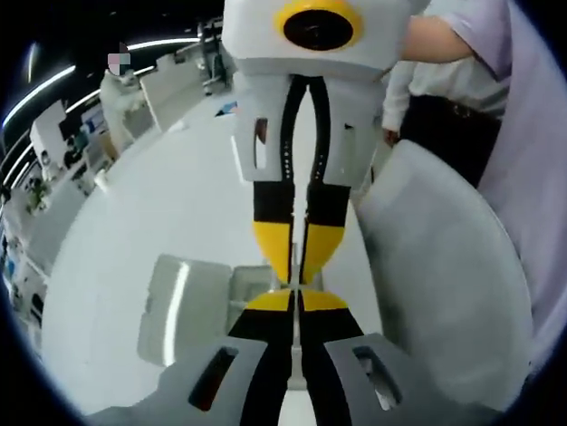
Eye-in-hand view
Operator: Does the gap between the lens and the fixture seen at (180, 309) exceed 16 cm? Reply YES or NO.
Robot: YES.
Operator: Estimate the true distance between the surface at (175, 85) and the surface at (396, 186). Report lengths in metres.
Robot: 1.299
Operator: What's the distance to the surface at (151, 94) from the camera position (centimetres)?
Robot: 69.8
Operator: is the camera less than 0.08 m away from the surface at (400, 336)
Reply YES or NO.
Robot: NO.
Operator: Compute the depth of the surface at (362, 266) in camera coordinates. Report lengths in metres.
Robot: 0.271
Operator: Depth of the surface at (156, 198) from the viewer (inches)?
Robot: 18.4
